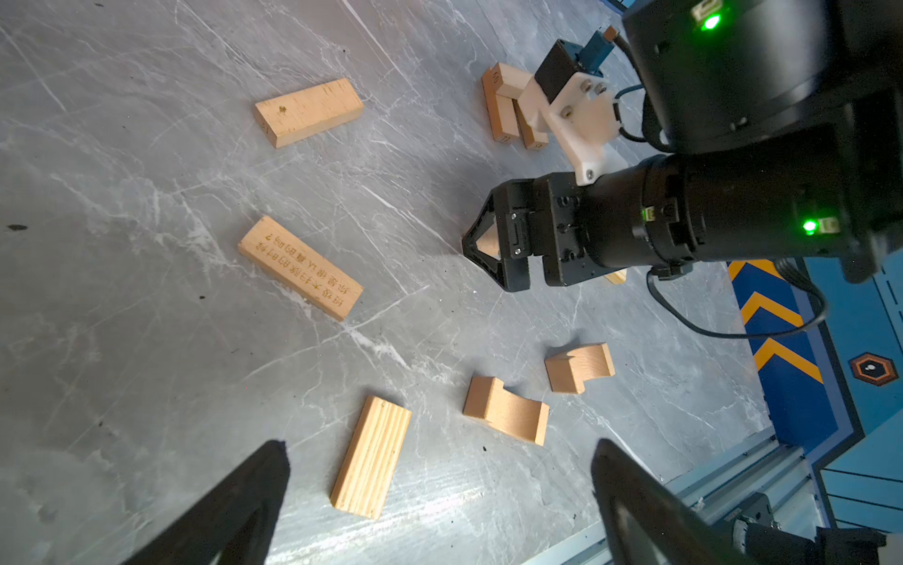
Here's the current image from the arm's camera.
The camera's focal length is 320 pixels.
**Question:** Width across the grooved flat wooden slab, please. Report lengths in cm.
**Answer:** 3.2 cm

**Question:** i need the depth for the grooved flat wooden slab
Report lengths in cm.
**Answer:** 19.6 cm

